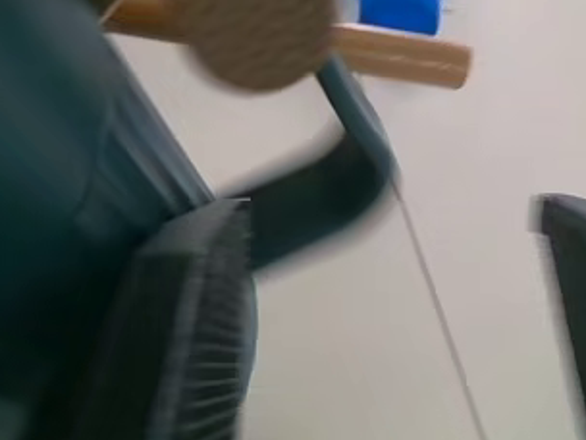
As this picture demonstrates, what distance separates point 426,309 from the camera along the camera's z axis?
35.1cm

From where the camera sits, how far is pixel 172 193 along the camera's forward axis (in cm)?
10.3

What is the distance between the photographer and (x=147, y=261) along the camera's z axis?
74 mm

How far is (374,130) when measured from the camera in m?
0.114

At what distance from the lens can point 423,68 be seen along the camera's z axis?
141mm

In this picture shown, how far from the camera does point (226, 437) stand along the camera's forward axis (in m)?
0.073

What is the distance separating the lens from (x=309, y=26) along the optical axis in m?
0.073
